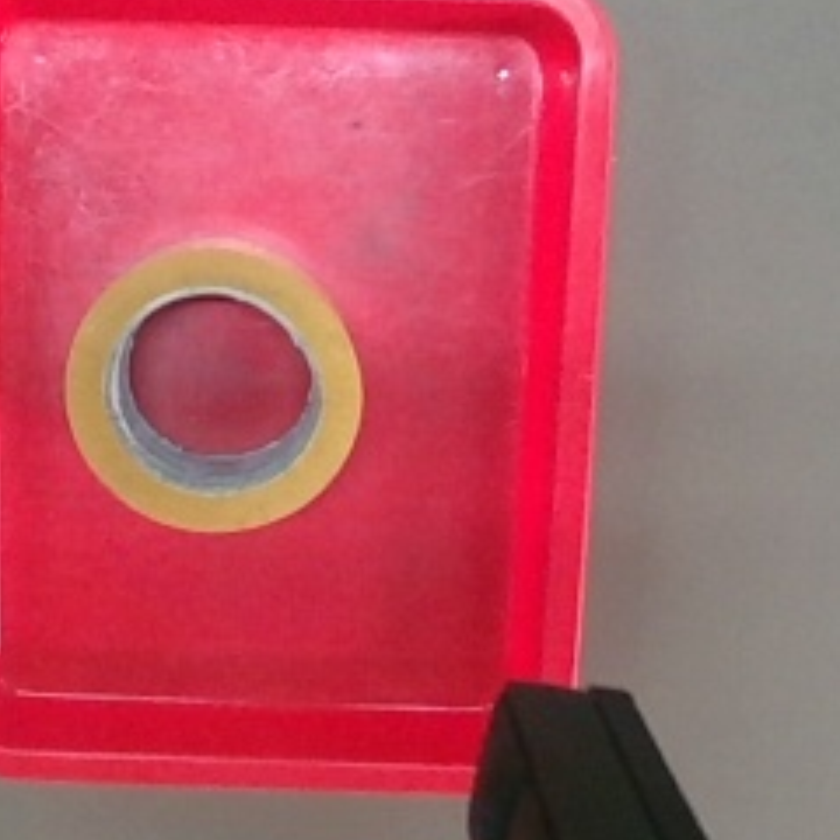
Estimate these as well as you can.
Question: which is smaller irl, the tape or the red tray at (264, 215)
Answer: The tape.

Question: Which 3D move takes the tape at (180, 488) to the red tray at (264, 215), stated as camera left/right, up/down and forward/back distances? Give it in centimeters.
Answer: 3.2 centimetres right, 10.7 centimetres up and 3.3 centimetres forward.

